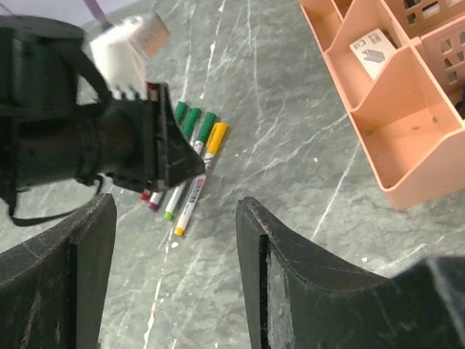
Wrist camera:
<question>what's the side-to-side gap from the fingers to the yellow cap at 219,128
(Unit: millimetres)</question>
<answer>right 37 mm</answer>
<question>150 mm forward along the gripper axis — would that still leave it short of the yellow cap at 219,128?</question>
<answer>yes</answer>
